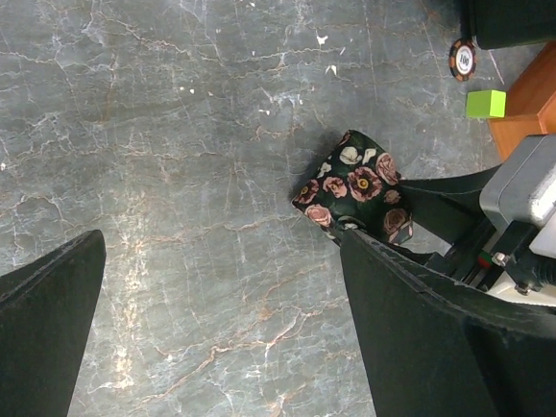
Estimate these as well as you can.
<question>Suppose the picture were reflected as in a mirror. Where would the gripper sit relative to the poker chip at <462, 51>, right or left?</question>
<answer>right</answer>
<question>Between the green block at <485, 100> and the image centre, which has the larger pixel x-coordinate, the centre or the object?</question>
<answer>the object</answer>
